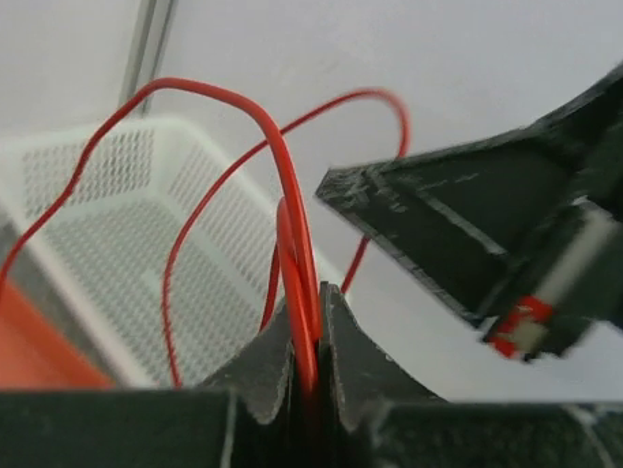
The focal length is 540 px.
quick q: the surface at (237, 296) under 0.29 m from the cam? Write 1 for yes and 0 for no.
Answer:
0
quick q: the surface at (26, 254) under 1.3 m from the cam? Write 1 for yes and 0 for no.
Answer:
1
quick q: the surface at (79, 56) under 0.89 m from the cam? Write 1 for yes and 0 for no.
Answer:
1
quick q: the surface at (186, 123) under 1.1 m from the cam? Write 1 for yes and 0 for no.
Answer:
1
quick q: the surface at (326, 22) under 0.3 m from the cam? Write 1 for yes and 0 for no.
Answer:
0
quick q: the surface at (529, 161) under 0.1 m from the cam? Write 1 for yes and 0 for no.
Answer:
0
